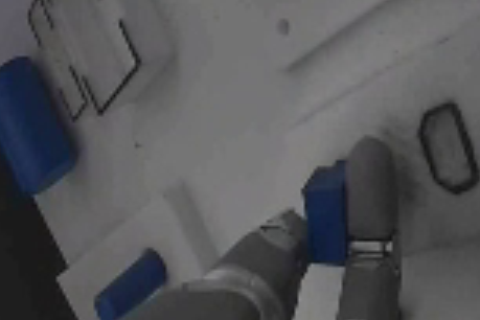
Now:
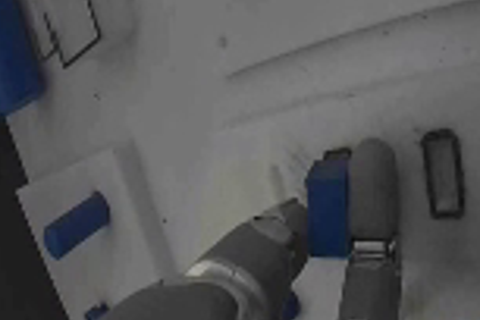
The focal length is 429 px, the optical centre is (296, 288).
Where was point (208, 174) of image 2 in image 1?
[279, 192]
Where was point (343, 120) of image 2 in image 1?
[440, 73]
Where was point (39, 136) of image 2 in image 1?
[75, 209]
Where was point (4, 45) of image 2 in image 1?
[29, 113]
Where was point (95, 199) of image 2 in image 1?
[147, 257]
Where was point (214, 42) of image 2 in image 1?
[274, 29]
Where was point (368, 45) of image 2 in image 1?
out of view
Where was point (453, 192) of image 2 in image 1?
out of view
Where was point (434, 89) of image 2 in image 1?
out of view
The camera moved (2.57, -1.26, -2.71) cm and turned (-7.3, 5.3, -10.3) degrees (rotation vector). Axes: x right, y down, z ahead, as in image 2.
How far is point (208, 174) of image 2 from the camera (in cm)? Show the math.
Match in image 1: (279, 192)
Lens distortion: too large to triangulate
Estimated depth ~ 19.4 cm
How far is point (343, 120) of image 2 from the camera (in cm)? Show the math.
Match in image 1: (440, 73)
Lens distortion: too large to triangulate
Estimated depth ~ 13.9 cm
